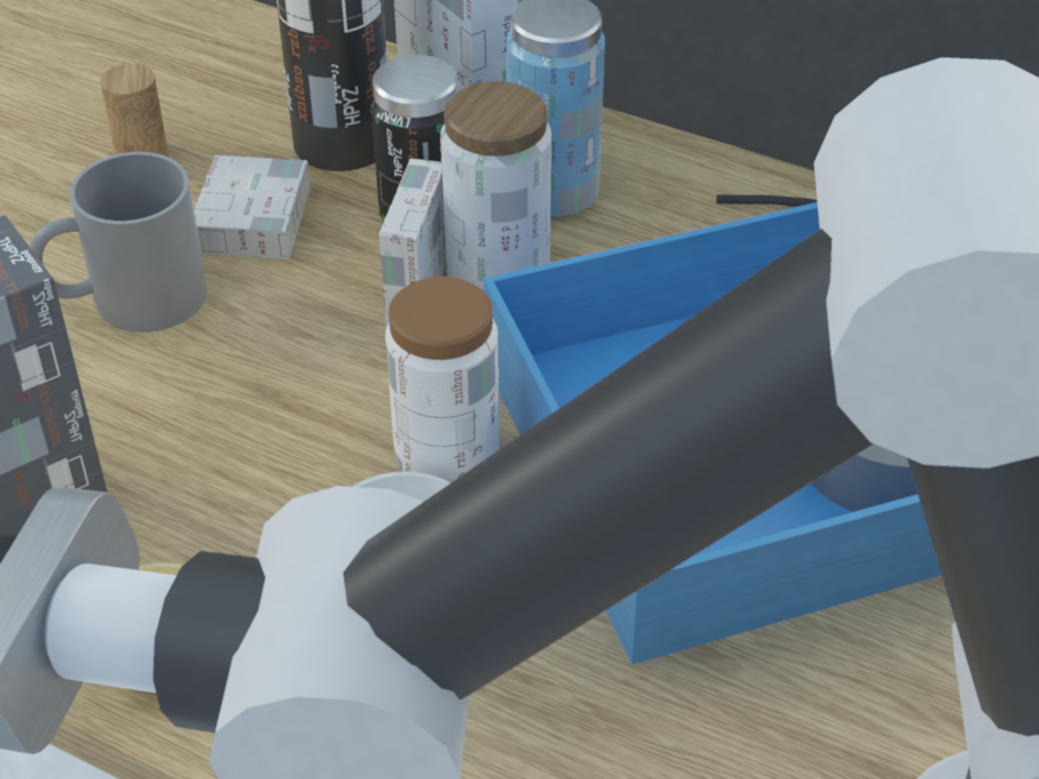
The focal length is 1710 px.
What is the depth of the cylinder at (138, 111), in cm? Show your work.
Real span ≈ 3.9 cm
Endpoints: (107, 117), (160, 108)
Apparent span = √((160 - 107)² + (117 - 108)²) = 54 px
Distance = focal length × real span / apparent span = 1710 × 3.9 / 54 = 123.5 cm
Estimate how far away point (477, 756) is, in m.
0.913
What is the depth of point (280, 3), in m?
1.203
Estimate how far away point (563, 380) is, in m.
1.117
